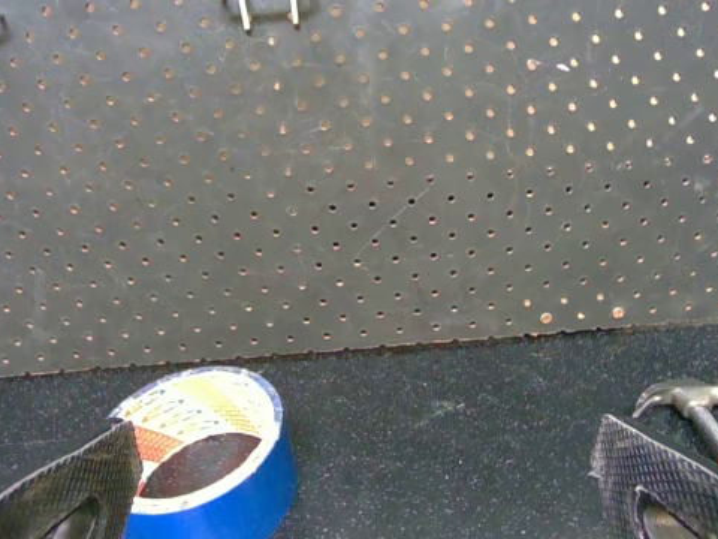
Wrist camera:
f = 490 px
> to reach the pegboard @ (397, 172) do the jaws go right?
Yes
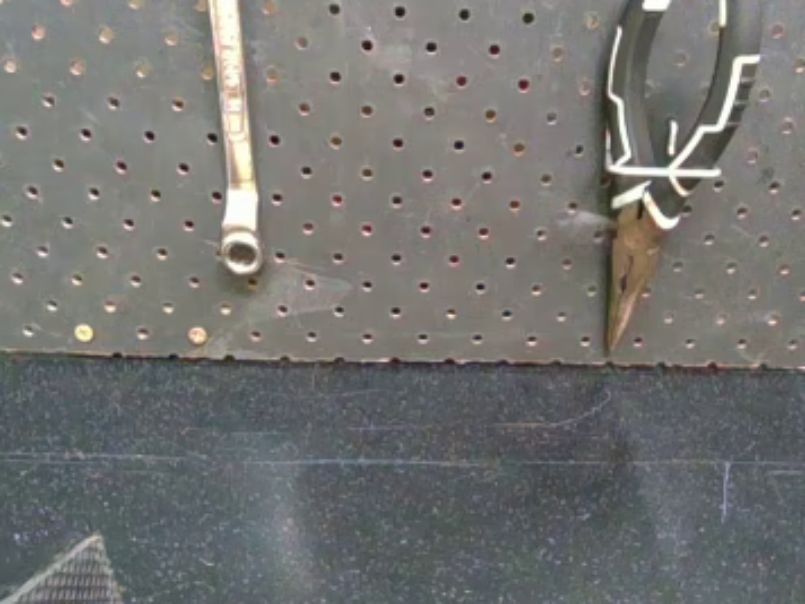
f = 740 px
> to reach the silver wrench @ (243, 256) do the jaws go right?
No
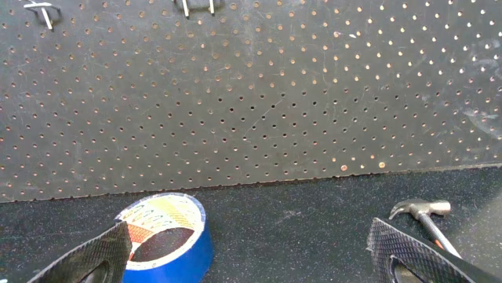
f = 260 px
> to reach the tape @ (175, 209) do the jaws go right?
No
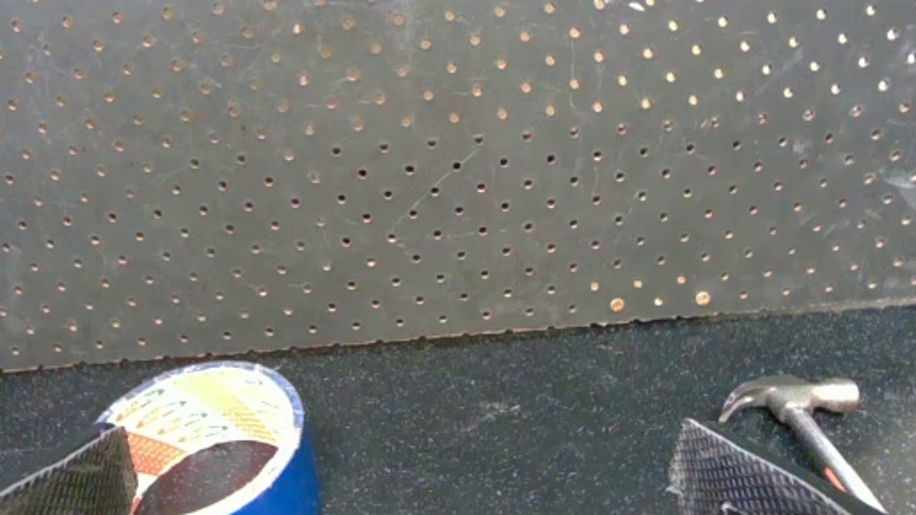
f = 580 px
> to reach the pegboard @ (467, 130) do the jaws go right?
Yes
